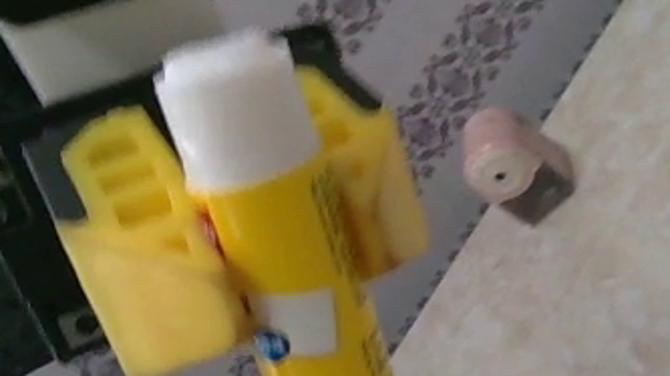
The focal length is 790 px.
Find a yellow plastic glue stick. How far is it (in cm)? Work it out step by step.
Pixel: (260, 173)
Edge pixels: (242, 285), (350, 245)
Apparent size = √((350 − 242)² + (285 − 245)²) = 115 px
Physical size ≈ 2.0 cm
Depth = focal length × physical size / apparent size = 790 × 2.0 / 115 = 13.7 cm
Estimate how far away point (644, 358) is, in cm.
49.5
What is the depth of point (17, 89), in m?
0.241
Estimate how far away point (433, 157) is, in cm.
81.1
